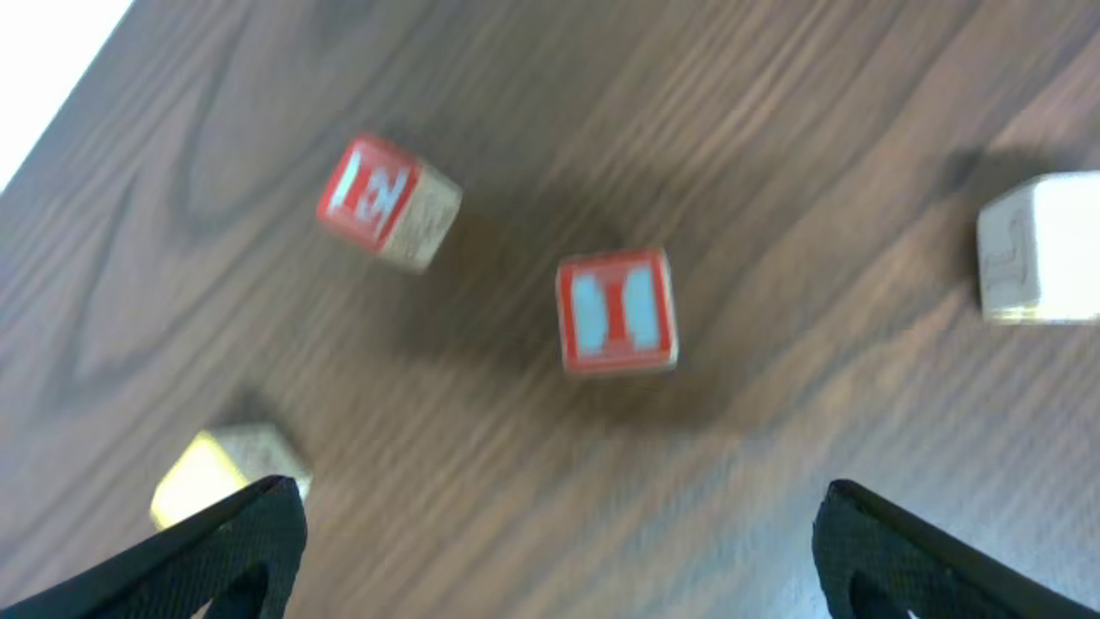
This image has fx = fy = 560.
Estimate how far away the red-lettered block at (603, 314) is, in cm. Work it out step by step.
Actual size ≈ 3.0 cm
Endpoints: (559, 320), (672, 307)
Size in the image = √((672 − 559)² + (320 − 307)²) = 114 px
Distance from the camera = focal length × actual size / size in the image = 560 × 3.0 / 114 = 14.7 cm
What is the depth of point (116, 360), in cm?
23.6
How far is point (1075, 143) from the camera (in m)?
0.157
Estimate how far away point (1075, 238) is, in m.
0.128
